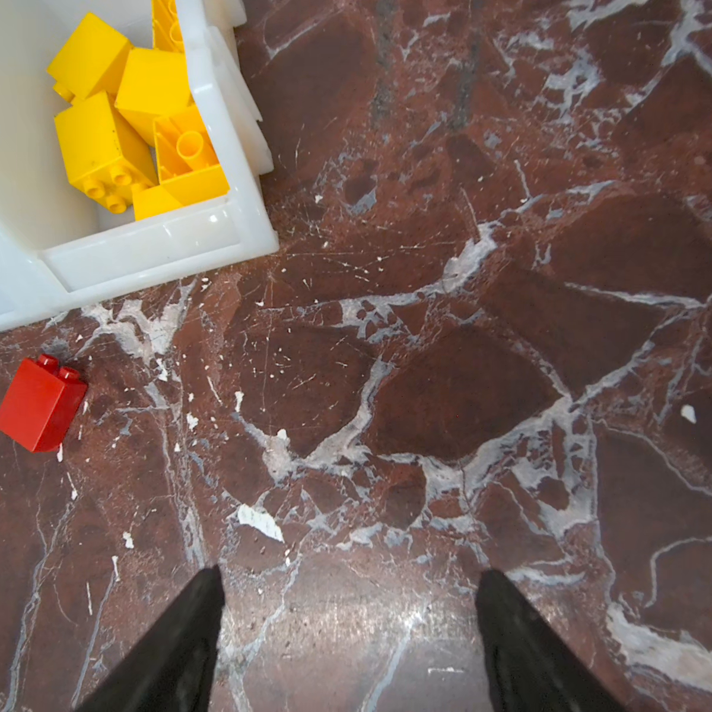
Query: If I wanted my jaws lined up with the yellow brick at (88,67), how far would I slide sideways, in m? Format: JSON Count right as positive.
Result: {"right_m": -0.131}
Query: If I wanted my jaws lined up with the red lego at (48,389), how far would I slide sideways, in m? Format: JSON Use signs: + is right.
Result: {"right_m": -0.155}
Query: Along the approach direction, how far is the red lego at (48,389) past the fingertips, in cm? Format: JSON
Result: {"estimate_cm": 12.4}
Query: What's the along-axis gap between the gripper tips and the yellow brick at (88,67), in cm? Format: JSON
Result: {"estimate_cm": 19.0}
